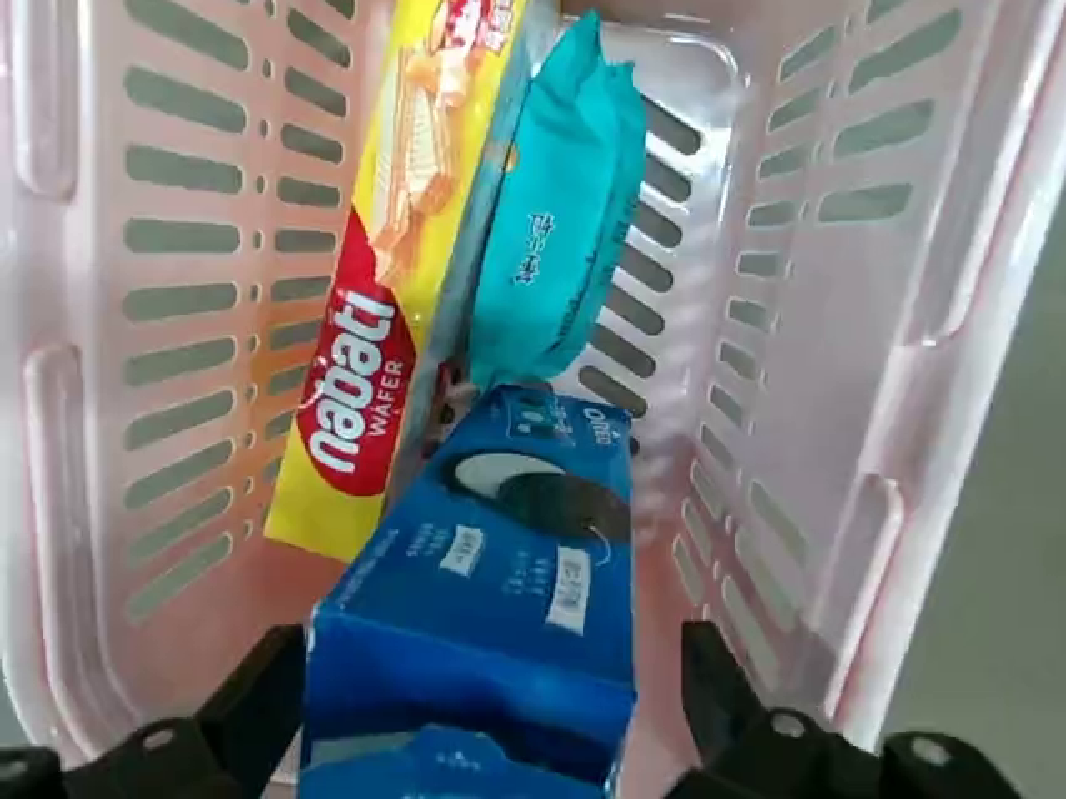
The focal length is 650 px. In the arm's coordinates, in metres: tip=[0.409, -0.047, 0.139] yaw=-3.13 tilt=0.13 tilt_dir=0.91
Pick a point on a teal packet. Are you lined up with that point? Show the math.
Teal packet: at (558, 232)
Where the gripper would land: (500, 628)
Offset right in the image ≈ 0.011 m
Offset up in the image ≈ 0.097 m
Image right, in the arm's axes = (cos(yaw), sin(yaw)) = (cos(-3.13), sin(-3.13)) = (-1.000, -0.012)
Image up, in the arm's axes = (-sin(yaw), cos(yaw)) = (0.012, -1.000)
Move = offset right * image right + offset up * image up = 0.011 * (-1.000, -0.012) + 0.097 * (0.012, -1.000) = (-0.010, -0.097) m
Target = tip + move = (0.409, -0.047) + (-0.010, -0.097) = (0.399, -0.144) m
Distance to move = sqrt((-0.010)^2 + (-0.097)^2) = 0.098 m
Lined up (within 0.02 m)? 0.098 >= 0.02, so no
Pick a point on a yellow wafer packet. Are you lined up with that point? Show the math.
Yellow wafer packet: at (392, 317)
Where the gripper would land: (500, 628)
Offset right in the image ≈ -0.034 m
Offset up in the image ≈ 0.072 m
Image right, in the arm's axes = (cos(yaw), sin(yaw)) = (cos(-3.13), sin(-3.13)) = (-1.000, -0.012)
Image up, in the arm's axes = (-sin(yaw), cos(yaw)) = (0.012, -1.000)
Move = offset right * image right + offset up * image up = -0.034 * (-1.000, -0.012) + 0.072 * (0.012, -1.000) = (0.035, -0.072) m
Target = tip + move = (0.409, -0.047) + (0.035, -0.072) = (0.444, -0.119) m
Distance to move = sqrt(0.035^2 + (-0.072)^2) = 0.080 m
Lined up (within 0.02 m)? 0.080 >= 0.02, so no
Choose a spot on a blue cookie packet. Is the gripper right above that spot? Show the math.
Blue cookie packet: at (485, 633)
Where the gripper would land: (500, 628)
Offset right in the image ≈ 0.002 m
Offset up in the image ≈ 0.022 m
Image right, in the arm's axes = (cos(yaw), sin(yaw)) = (cos(-3.13), sin(-3.13)) = (-1.000, -0.012)
Image up, in the arm's axes = (-sin(yaw), cos(yaw)) = (0.012, -1.000)
Move = offset right * image right + offset up * image up = 0.002 * (-1.000, -0.012) + 0.022 * (0.012, -1.000) = (-0.002, -0.022) m
Target = tip + move = (0.409, -0.047) + (-0.002, -0.022) = (0.407, -0.069) m
Distance to move = sqrt((-0.002)^2 + (-0.022)^2) = 0.022 m
Lined up (within 0.02 m)? 0.022 >= 0.02, so no
